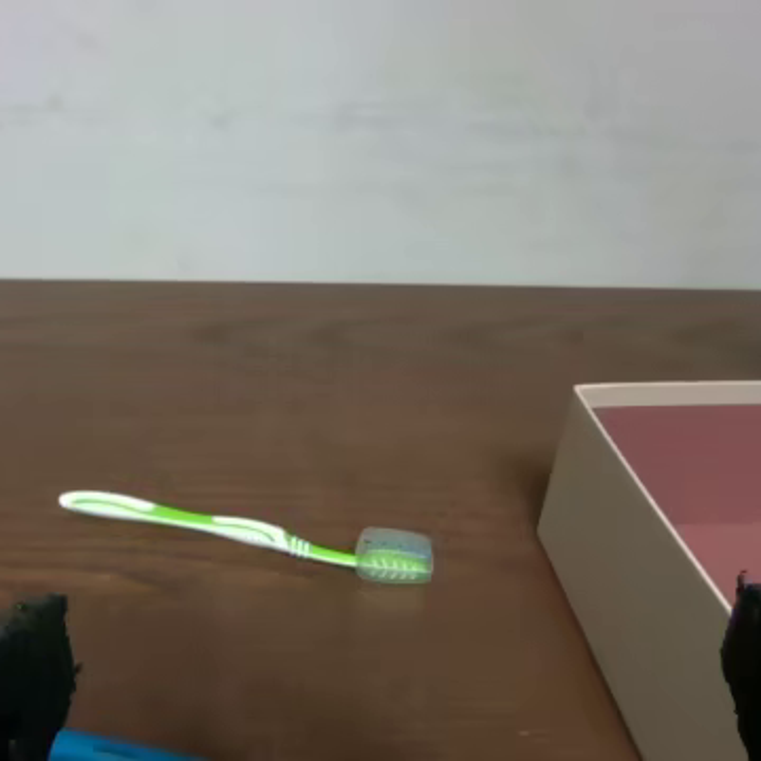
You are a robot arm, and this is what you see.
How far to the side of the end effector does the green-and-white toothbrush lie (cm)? Right by 0.4 cm
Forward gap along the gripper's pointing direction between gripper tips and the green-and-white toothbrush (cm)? 17.9 cm
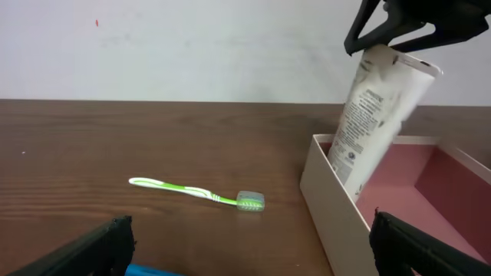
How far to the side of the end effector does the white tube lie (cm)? Right by 13.1 cm
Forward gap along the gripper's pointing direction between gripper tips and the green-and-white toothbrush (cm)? 17.9 cm
